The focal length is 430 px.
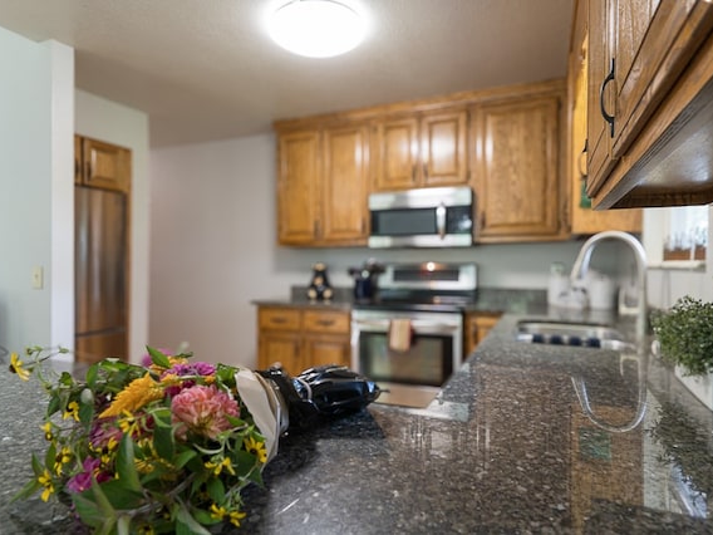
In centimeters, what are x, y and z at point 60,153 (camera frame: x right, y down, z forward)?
(-146, -56, 208)

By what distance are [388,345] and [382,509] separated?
232cm

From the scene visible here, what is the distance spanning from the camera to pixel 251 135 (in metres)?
3.74

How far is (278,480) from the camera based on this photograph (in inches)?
21.5

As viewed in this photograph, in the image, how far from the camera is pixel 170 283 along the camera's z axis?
13.7ft

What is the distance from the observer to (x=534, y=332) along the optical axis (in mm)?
2097

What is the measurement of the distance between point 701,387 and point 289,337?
252cm

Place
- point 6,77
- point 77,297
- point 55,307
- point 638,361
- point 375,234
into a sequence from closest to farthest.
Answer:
1. point 638,361
2. point 6,77
3. point 55,307
4. point 77,297
5. point 375,234

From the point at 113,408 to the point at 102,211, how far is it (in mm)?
2676

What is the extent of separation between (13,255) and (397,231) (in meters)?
2.15

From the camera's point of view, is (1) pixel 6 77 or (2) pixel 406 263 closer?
(1) pixel 6 77

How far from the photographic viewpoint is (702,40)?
1.37 ft

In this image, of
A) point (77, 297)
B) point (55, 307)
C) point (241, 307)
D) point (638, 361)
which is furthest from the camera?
point (241, 307)

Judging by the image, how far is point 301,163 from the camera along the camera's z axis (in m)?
3.32

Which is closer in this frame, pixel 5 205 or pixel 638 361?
pixel 638 361

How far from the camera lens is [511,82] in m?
2.67

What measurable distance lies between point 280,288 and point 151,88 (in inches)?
71.9

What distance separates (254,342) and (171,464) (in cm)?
354

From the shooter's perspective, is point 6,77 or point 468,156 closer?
point 6,77

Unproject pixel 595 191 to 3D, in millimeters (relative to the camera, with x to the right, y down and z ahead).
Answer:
(587, -187, 1055)

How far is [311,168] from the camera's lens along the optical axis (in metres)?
3.29

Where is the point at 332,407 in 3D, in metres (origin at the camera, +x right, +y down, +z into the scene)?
(-0.04, 0.25, 0.75)

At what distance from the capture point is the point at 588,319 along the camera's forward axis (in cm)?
220
